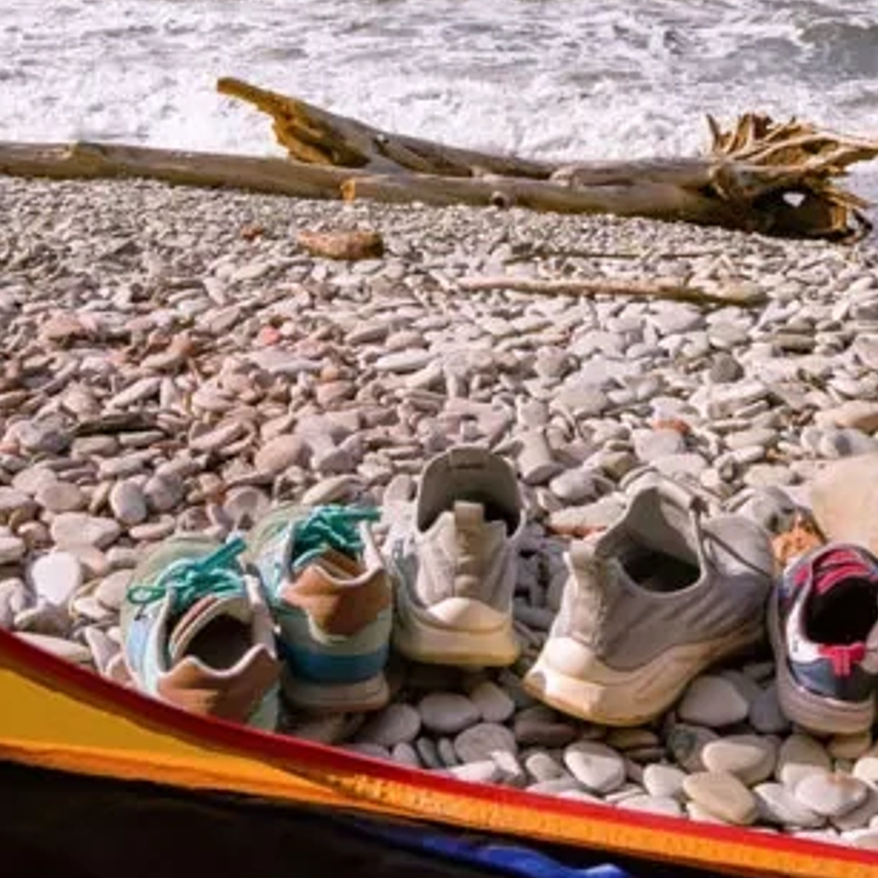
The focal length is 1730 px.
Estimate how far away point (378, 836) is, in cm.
135.5
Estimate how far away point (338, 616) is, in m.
1.67
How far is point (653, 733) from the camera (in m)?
1.70
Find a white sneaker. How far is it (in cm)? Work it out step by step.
Pixel: (650, 613)
Opposite edges: (550, 704), (747, 524)
Size in pixels = √((747 − 550)² + (704 − 524)²) = 267 px
True size ≈ 26.2 cm
Depth = focal length × true size / size in pixels = 1730 × 26.2 / 267 = 169.8 cm
